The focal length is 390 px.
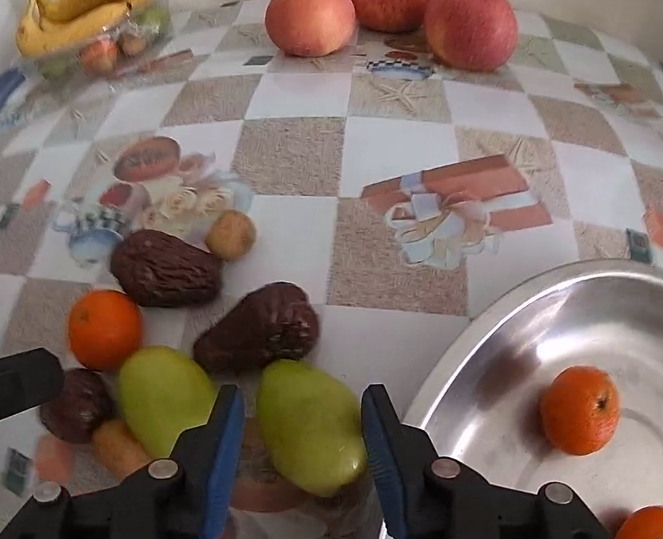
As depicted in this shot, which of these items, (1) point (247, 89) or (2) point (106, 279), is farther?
(1) point (247, 89)

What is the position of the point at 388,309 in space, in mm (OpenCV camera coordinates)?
(26, 18, 173)

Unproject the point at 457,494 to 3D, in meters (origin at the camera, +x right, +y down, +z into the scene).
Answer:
(0.026, 0.045, 0.066)

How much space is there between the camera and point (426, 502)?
69mm

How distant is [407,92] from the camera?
9.62 inches

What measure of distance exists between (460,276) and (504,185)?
0.213 feet

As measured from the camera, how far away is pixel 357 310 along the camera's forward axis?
0.174 meters

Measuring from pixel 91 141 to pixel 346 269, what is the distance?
23.2 cm

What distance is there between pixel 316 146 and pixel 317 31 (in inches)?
4.44

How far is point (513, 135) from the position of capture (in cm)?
21.6

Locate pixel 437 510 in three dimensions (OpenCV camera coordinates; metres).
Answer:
(0.023, 0.049, 0.067)

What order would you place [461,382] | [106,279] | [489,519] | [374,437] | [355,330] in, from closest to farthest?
[489,519] → [374,437] → [461,382] → [355,330] → [106,279]

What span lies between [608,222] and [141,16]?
1.422ft

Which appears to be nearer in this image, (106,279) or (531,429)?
(531,429)

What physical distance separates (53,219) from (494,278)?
277 mm

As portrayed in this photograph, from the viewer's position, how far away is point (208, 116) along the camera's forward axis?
0.247 m

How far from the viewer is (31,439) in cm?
14.4

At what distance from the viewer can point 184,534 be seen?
57 millimetres

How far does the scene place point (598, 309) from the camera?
0.143 m

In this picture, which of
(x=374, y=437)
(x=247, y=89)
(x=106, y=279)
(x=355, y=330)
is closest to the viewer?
(x=374, y=437)

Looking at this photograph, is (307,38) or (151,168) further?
(307,38)

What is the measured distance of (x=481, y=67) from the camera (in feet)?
0.838

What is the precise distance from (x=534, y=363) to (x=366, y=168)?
132mm
